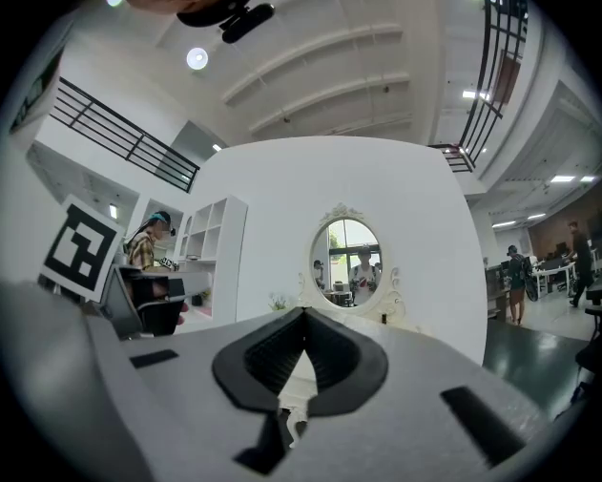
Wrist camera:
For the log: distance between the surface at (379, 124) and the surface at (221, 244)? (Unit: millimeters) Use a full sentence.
The distance separating the surface at (379, 124) and the surface at (221, 244) is roughly 5526 mm.
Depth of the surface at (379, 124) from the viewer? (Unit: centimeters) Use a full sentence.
The surface at (379, 124) has a depth from the camera of 352.0 cm.
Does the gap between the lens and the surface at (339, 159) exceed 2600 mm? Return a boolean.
false
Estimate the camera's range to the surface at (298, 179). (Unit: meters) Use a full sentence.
The estimated depth of the surface at (298, 179) from the camera is 1.250 m.
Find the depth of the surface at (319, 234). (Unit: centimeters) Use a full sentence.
The distance between the lens and the surface at (319, 234) is 99.4 cm.
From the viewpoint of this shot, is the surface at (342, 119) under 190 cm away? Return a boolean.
false
